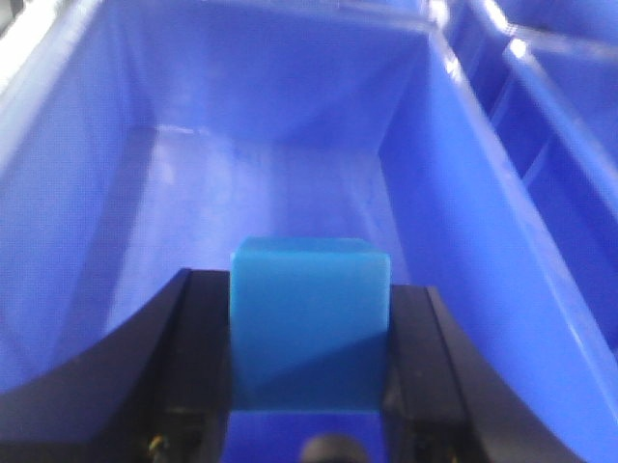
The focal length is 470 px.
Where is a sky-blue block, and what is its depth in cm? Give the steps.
Location: (310, 299)
Opposite edges: (231, 324), (387, 324)
Apparent span = 387 - 231 = 156 px
Actual span ≈ 3.2 cm
Depth = focal length * actual span / apparent span = 470 * 3.2 / 156 = 9.6 cm
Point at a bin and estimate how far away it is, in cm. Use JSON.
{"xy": [189, 127], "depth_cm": 56.9}
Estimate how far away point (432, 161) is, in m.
0.461
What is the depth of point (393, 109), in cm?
56.6
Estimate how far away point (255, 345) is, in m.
0.097
